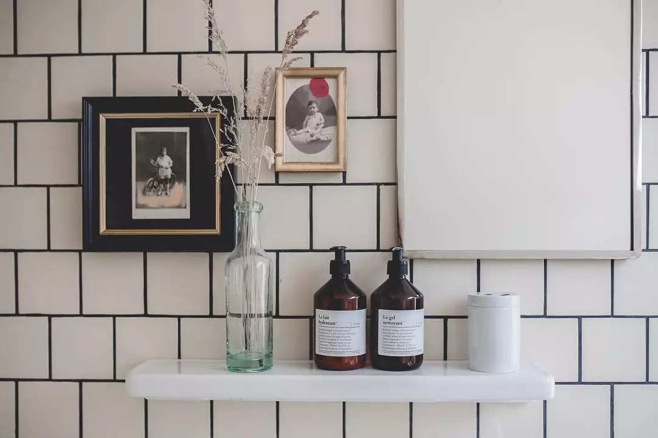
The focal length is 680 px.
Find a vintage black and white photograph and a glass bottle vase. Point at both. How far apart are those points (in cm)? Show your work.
Vintage black and white photograph: pixel (310, 120), depth ≈ 106.3 cm
Glass bottle vase: pixel (248, 296), depth ≈ 100.7 cm
Offset across the image ≈ 28.4 cm
Depth offset = 106.3 - 100.7 = 5.6 cm
Total distance = √(offset across the image² + depth offset²) = √(28.4² + 5.6²) = 28.9 cm
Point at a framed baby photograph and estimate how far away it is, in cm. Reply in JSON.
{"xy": [153, 176], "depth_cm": 107.2}
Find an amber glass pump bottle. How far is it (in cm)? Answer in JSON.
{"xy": [339, 319], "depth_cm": 99.1}
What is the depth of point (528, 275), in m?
1.074
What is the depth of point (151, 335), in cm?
108.2
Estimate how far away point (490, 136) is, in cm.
106.3
